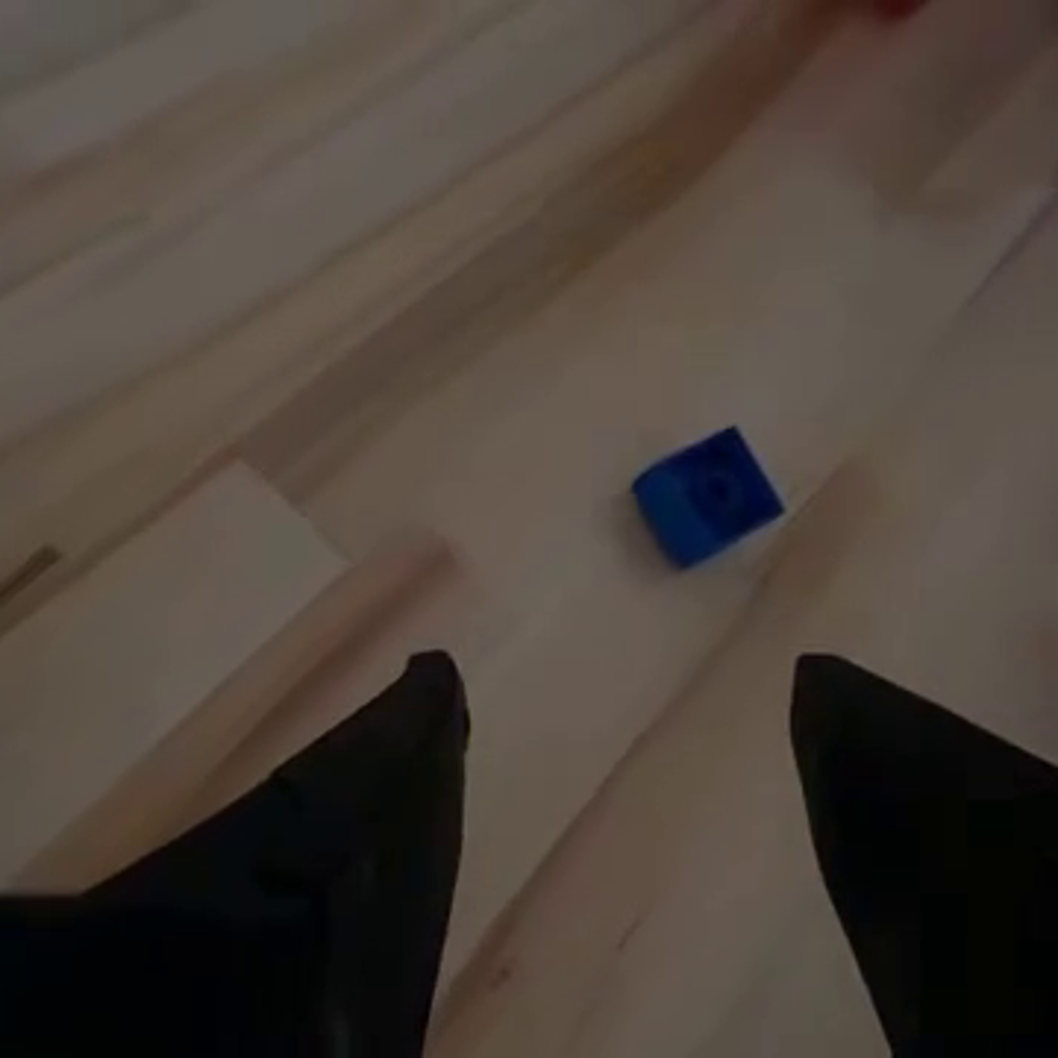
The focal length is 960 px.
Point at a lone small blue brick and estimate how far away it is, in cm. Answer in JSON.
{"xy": [706, 492], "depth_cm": 28.8}
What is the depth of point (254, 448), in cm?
26.0
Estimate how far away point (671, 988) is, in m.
0.257
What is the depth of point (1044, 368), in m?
0.397
